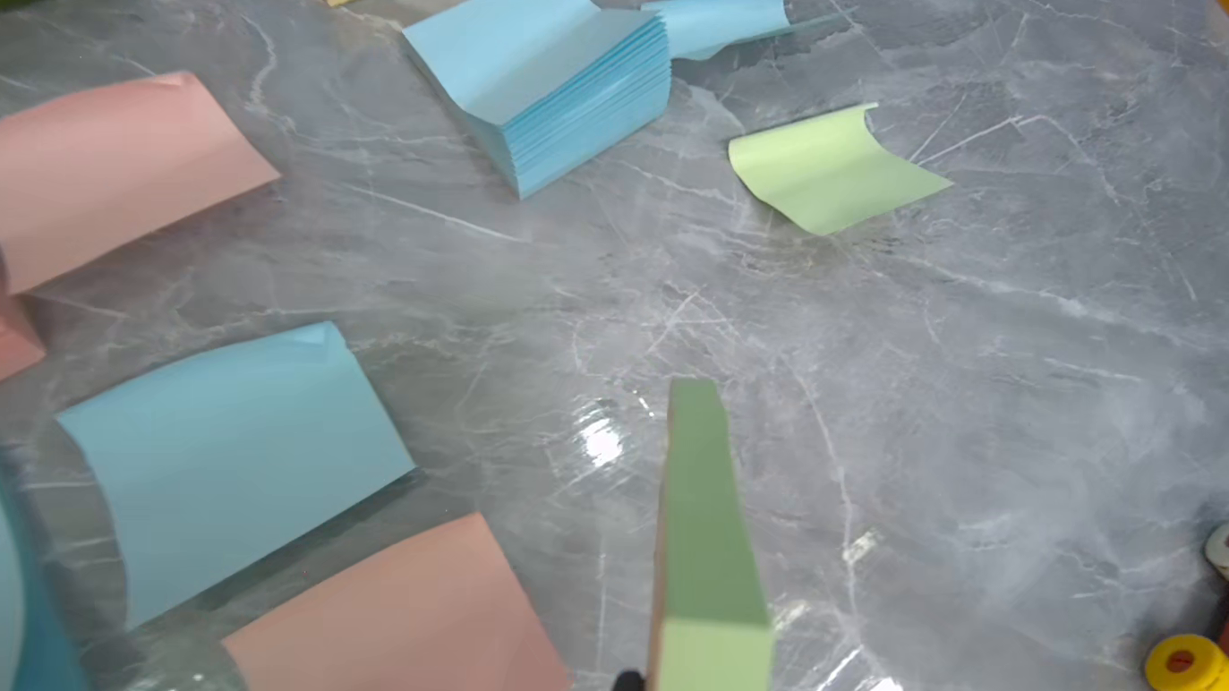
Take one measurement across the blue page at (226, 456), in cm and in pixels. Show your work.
Actual size ≈ 6.2 cm
Edge pixels: (179, 362), (273, 550)
Size in pixels = √((273 − 179)² + (550 − 362)²) = 210 px
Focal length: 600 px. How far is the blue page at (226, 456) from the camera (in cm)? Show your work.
Distance = focal length × actual size ÷ size in pixels = 600 × 6.2 ÷ 210 = 17.7 cm
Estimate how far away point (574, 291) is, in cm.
23.2
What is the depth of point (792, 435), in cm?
23.6
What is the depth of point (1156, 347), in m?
0.297
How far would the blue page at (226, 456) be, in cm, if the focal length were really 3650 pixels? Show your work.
Distance = focal length × actual size ÷ size in pixels = 3650 × 6.2 ÷ 210 = 107.8 cm
